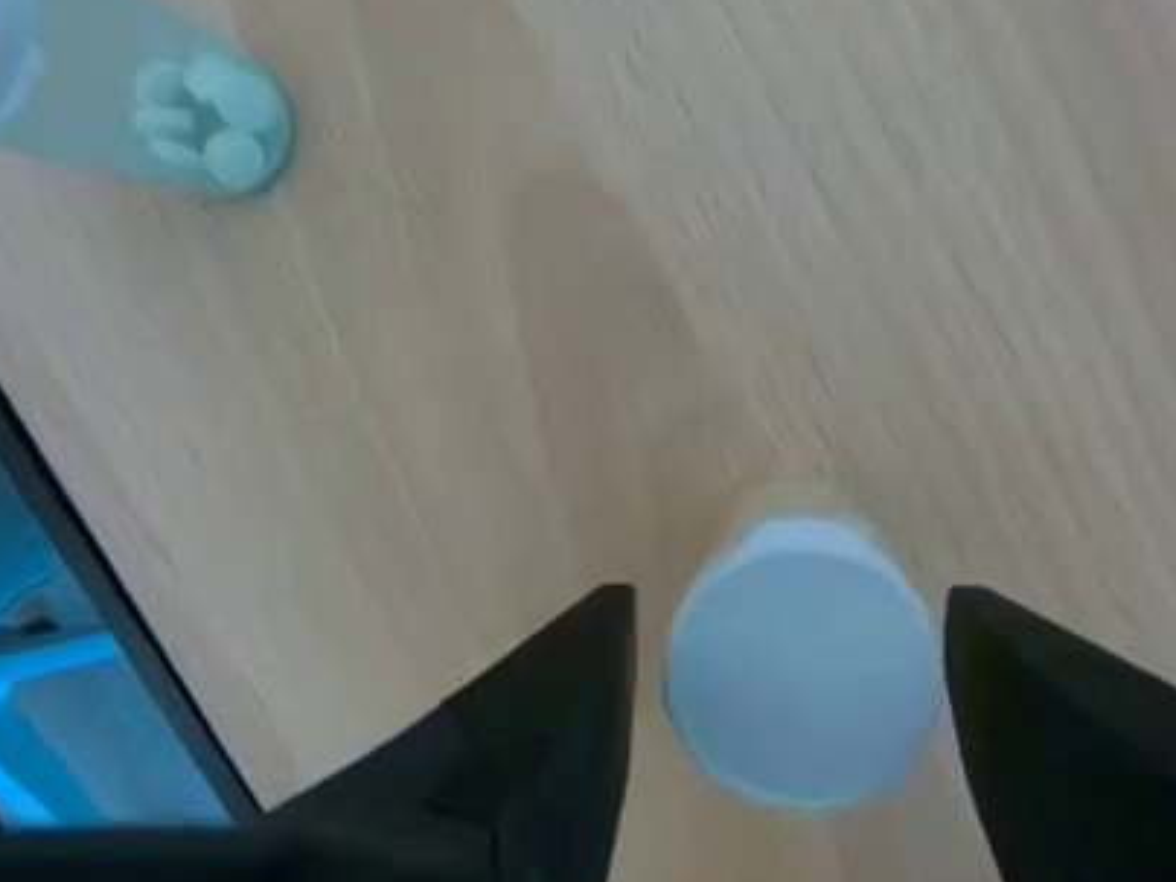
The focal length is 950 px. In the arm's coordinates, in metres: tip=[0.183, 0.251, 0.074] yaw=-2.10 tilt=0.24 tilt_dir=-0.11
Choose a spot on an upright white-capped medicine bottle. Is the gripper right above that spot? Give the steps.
Upright white-capped medicine bottle: at (799, 665)
Spot straight below the gripper: (810, 614)
Offset right in the image ≈ 0.000 m
Offset up in the image ≈ 0.002 m
Image right, in the arm's axes = (cos(yaw), sin(yaw)) = (cos(-2.10), sin(-2.10)) = (-0.505, -0.863)
Image up, in the arm's axes = (-sin(yaw), cos(yaw)) = (0.863, -0.505)
Move = offset right * image right + offset up * image up = 0.000 * (-0.505, -0.863) + 0.002 * (0.863, -0.505) = (0.002, -0.001) m
Goal = tip + move = (0.183, 0.251) + (0.002, -0.001) = (0.185, 0.250) m
Length of the move = sqrt(0.002^2 + (-0.001)^2) = 0.002 m
Lined up (within 0.02 m)? 0.002 < 0.02, so yes
